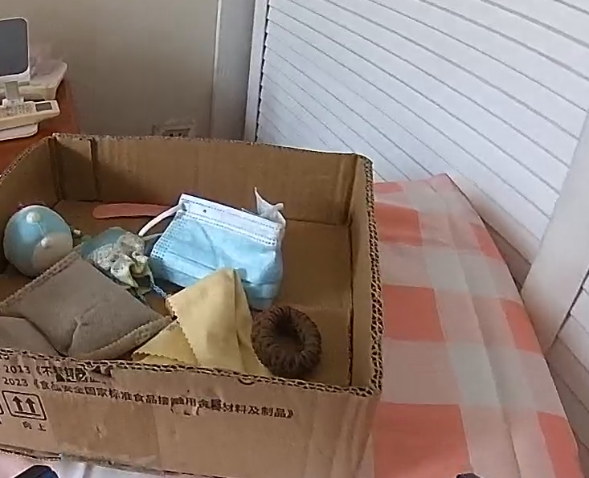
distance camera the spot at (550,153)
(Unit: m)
The depth is 0.473 metres.
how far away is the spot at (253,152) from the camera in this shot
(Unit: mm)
It's roughly 455 millimetres from the lens.
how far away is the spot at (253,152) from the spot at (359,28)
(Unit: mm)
Somewhere around 364 millimetres.
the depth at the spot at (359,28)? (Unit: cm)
It's 73.4 centimetres away.
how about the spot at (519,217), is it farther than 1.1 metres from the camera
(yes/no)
No
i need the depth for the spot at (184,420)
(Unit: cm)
Looks like 25.7 centimetres.
